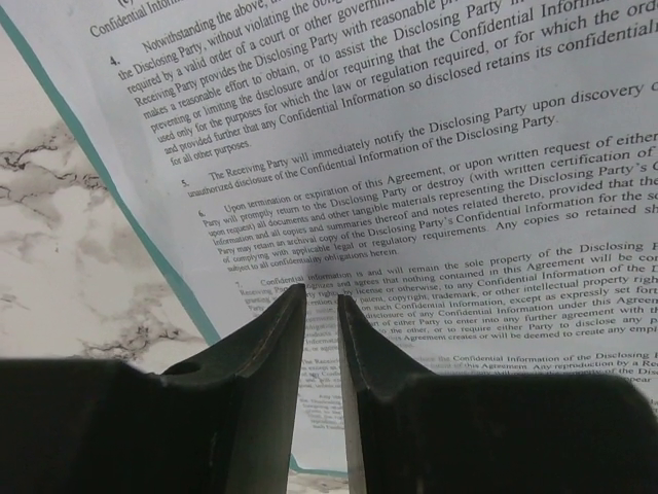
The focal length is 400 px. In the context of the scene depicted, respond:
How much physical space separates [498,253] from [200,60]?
0.110 metres

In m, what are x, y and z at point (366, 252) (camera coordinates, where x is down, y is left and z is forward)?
(0.000, -0.012, 0.143)

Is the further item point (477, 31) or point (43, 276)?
point (43, 276)

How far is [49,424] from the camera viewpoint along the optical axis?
0.033m

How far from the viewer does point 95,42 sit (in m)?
0.124

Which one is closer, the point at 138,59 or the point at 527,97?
the point at 527,97

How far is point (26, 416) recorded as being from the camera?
3.1 centimetres

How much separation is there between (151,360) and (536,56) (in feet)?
0.744

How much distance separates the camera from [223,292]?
6.91 inches

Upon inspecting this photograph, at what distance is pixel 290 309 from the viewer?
0.128 meters

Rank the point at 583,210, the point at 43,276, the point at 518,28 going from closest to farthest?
the point at 518,28
the point at 583,210
the point at 43,276

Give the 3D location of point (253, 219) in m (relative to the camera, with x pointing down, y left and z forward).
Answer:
(-0.012, 0.029, 0.149)

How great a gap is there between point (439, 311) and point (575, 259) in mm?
48

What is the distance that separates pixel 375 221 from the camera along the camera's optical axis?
0.135m

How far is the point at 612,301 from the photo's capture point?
13.0cm

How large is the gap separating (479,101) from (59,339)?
0.259 metres

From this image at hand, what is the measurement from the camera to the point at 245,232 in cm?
15.3

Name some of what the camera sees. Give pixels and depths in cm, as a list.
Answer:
- text [440, 141]: 11.5 cm
